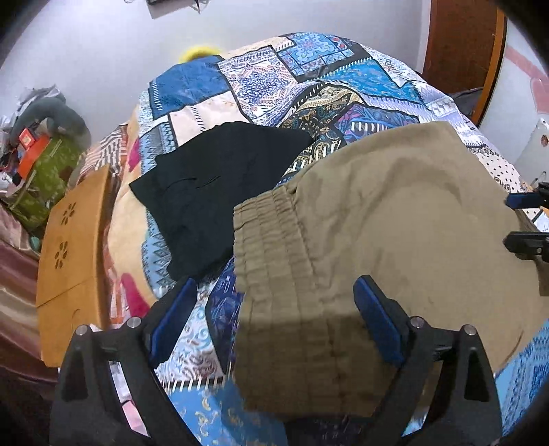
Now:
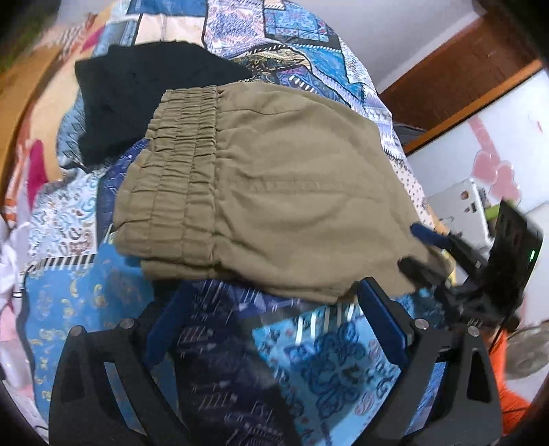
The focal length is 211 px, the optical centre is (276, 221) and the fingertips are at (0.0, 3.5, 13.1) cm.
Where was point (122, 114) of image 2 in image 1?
[199, 229]
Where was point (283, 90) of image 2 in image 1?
[355, 153]
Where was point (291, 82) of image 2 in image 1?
[355, 131]
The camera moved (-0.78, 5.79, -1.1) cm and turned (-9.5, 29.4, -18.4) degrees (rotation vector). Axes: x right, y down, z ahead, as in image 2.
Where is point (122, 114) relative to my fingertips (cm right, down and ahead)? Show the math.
Same point in image 1: (199, 229)
Lens distortion: too large to triangulate
Depth ≈ 18.6 cm
Right of the camera ≈ -19.2 cm
Down from the camera ≈ -13.4 cm
From the fingertips = (right, down, depth) - fingertips = (-19.2, -13.4, 18.6) - (0.0, 3.5, 13.1) = (-19.2, -16.9, 5.5) cm
Between the fingers? no
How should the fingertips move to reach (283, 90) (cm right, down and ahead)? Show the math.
Same point in image 1: (355, 153)
Lens distortion: too large to triangulate
Depth ≈ 18.2 cm
Right of the camera ≈ 0.8 cm
Down from the camera ≈ -13.1 cm
From the fingertips = (right, down, depth) - fingertips = (0.8, -13.1, 18.2) - (0.0, 3.5, 13.1) = (0.8, -16.6, 5.1) cm
Between the fingers? no
